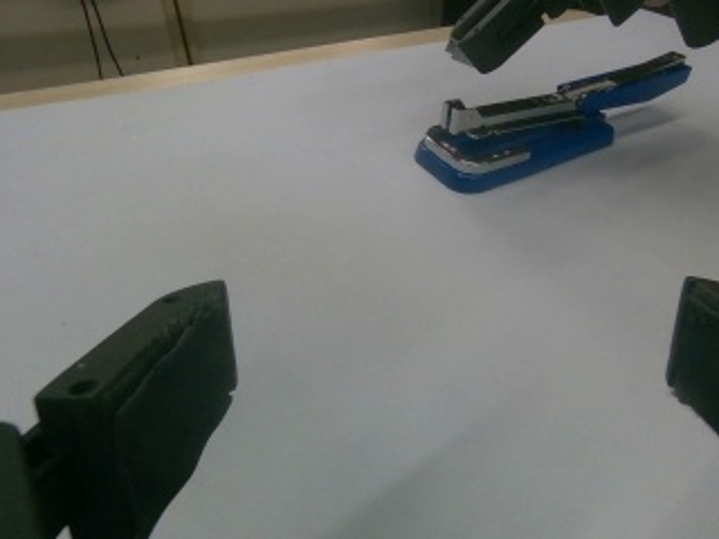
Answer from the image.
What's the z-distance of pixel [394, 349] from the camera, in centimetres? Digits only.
19.0

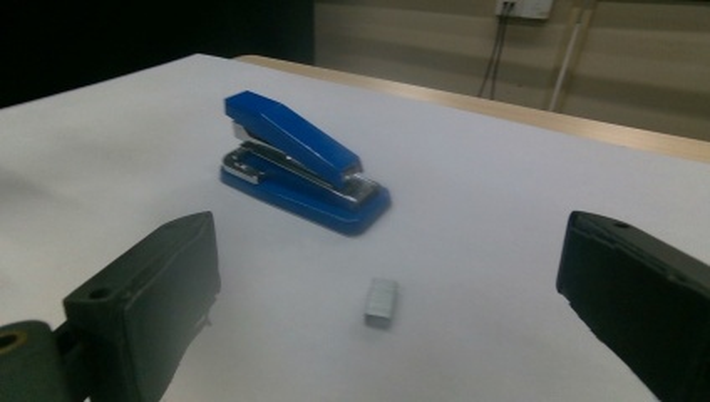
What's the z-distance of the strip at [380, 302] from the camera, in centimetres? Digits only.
18.7

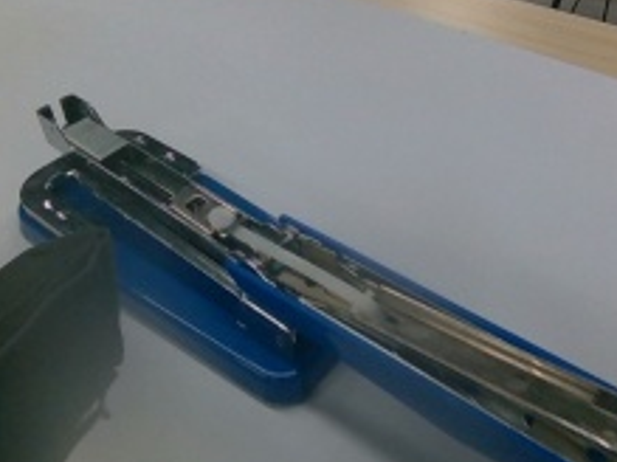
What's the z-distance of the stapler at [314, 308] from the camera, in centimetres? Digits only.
15.9

